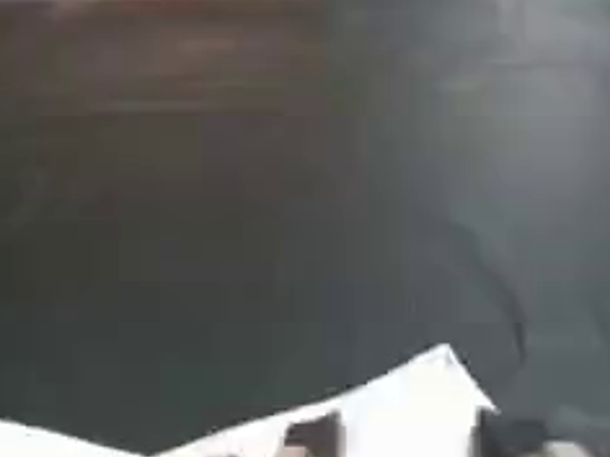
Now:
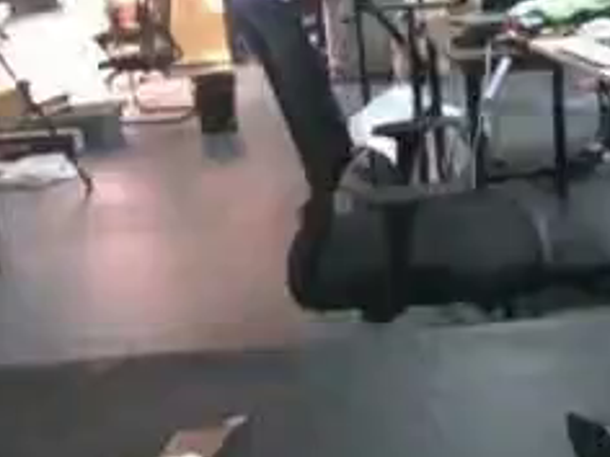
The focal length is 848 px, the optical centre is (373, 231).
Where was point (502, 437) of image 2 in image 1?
out of view
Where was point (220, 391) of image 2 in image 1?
[229, 41]
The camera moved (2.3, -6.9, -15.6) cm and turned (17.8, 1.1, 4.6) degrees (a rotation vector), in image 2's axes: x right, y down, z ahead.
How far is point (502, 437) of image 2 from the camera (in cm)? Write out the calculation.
Match in image 1: out of view, so can't triangulate
Depth ≈ 51.7 cm
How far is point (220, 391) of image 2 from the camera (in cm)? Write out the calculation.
Match in image 1: (229, 41)
Lens distortion: small
Corrected for the turn = (229, 41) rotated by (-17.8, -1.1, -4.6) degrees = (211, 320)
Parallax in y = 320 − 391 = -71 px
Pixels from centre = 320 − 231 = 89 px
Depth = (focal length × move down − pixels from centre × move ahead) / parallax = (848 × (-6.9) − 89 × (-15.6)) / (-71) = (-5851.2 − (-1388.4)) / (-71) = -4462.8 / (-71) = 62.9 cm
